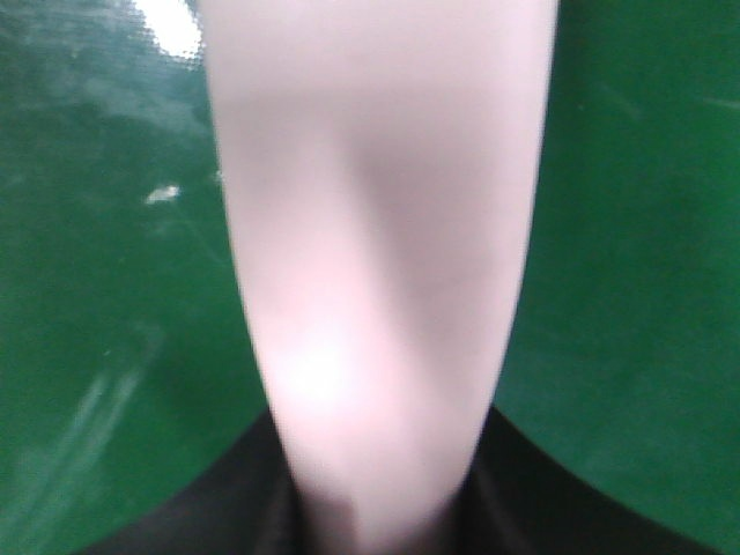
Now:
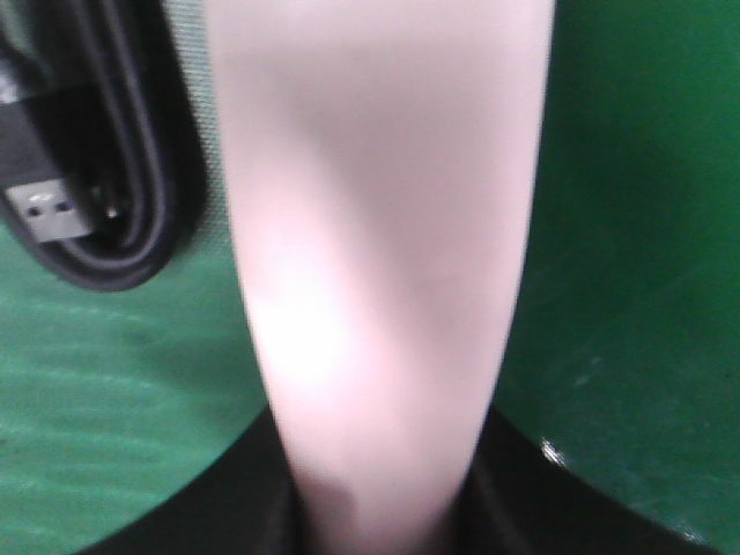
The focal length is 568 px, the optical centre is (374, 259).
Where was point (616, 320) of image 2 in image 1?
[170, 463]
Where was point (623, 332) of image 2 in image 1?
[179, 474]
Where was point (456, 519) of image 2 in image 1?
on the gripper
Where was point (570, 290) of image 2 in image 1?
[118, 430]
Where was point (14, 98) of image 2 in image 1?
out of view
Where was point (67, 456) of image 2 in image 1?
out of view
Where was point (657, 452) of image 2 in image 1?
out of view
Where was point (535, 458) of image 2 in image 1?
on the gripper
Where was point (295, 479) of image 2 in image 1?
on the gripper
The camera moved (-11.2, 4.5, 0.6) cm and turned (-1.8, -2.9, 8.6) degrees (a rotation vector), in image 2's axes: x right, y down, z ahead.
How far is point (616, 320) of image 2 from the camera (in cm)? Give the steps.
Match in image 1: (170, 463)
Lens distortion: small
With the camera's turn undone = (170, 463) rotated by (1.8, 2.9, -8.6) degrees = (234, 465)
Shift in x = 234 − 616 = -382 px
Pixels from centre = 234 − 374 = -140 px
Depth = (focal length × move right − pixels from centre × move ahead) / shift = (568 × (-11.2) − (-140) × 0.6) / (-382) = (-6361.6 − (-84)) / (-382) = -6277.6 / (-382) = 16.4 cm
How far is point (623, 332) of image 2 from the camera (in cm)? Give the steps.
Match in image 1: (179, 474)
Lens distortion: small
With the camera's turn undone = (179, 474) rotated by (1.8, 2.9, -8.6) degrees = (244, 475)
Shift in x = 244 − 623 = -379 px
Pixels from centre = 244 − 374 = -130 px
Depth = (focal length × move right − pixels from centre × move ahead) / shift = (568 × (-11.2) − (-130) × 0.6) / (-379) = (-6361.6 − (-78)) / (-379) = -6283.6 / (-379) = 16.6 cm
